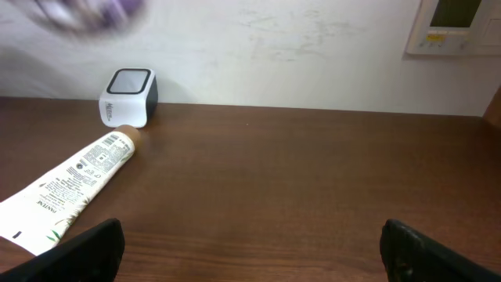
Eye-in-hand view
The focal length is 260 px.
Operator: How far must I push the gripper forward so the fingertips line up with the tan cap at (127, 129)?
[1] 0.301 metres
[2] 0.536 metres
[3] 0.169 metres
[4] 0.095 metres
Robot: [1] 0.301 metres
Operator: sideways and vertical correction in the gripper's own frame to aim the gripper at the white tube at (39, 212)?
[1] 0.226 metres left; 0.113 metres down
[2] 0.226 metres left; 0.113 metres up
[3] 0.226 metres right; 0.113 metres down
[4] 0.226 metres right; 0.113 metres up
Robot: [1] 0.226 metres left; 0.113 metres down
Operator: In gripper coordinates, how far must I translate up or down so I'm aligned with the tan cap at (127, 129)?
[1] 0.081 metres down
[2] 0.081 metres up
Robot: [1] 0.081 metres down
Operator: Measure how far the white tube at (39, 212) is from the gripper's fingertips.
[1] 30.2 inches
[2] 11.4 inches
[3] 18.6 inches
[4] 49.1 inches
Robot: [2] 11.4 inches
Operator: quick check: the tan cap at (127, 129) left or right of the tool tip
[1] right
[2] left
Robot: [2] left
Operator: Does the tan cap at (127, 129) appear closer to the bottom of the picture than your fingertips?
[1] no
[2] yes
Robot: [1] no
